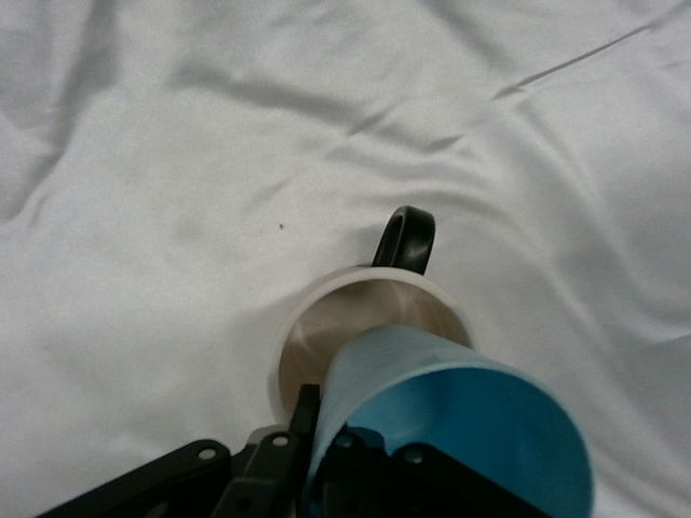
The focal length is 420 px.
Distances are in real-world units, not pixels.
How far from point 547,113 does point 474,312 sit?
135mm

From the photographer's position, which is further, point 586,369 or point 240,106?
point 586,369

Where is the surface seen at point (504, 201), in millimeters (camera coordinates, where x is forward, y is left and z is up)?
(266, -99, 40)

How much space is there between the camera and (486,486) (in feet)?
0.323

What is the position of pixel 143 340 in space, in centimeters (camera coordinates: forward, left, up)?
(25.3, 12.5, -4.7)

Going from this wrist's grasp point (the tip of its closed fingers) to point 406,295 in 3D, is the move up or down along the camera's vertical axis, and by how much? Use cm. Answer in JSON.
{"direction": "up", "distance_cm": 4.3}

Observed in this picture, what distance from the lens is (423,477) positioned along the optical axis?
0.102 metres

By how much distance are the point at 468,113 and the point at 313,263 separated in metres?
0.135

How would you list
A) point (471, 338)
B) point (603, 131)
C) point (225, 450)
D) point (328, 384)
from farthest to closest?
point (603, 131), point (471, 338), point (328, 384), point (225, 450)

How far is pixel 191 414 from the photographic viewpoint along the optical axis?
25.8 cm

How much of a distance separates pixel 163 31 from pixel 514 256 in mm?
254

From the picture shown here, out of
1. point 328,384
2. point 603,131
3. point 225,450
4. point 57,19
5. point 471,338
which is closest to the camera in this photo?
point 225,450

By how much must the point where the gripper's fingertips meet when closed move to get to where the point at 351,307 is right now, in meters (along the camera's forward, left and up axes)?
(0.092, -0.012, 0.036)

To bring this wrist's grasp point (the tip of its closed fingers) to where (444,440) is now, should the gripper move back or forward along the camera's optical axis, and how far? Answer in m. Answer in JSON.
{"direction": "forward", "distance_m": 0.020}

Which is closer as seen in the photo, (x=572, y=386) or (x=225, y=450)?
(x=225, y=450)

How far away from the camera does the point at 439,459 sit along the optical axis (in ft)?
0.358

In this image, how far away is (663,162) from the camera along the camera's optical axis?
0.896 feet

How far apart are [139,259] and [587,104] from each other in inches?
11.72

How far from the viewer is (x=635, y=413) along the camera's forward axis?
281mm

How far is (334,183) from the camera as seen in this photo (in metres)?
0.257

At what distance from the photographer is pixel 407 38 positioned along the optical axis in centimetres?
25.6

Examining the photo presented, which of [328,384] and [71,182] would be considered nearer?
[328,384]

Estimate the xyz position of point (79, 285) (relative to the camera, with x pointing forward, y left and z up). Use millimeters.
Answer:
(249, 161, -13)

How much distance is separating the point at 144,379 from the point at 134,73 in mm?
183

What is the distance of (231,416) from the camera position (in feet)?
0.854

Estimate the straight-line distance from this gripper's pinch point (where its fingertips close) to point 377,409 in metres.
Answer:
0.032

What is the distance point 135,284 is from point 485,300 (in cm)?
21.7
